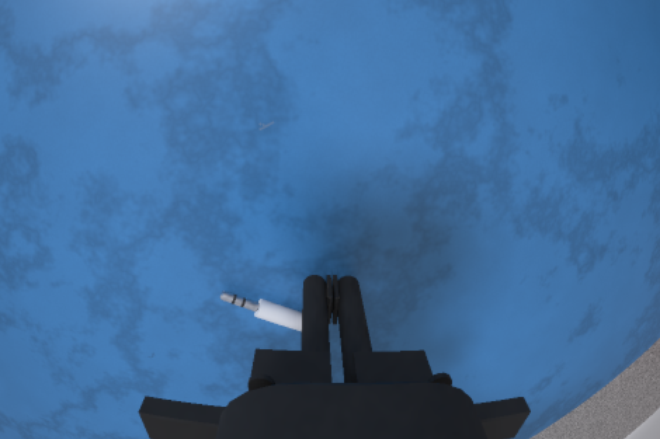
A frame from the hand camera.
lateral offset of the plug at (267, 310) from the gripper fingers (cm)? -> Left: 2.2 cm.
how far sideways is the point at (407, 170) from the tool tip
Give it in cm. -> Right: 2.5 cm.
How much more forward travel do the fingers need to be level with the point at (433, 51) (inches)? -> 0.3 in.
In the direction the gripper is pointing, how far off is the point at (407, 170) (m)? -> 0.006 m.
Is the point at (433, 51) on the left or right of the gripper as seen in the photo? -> Right.
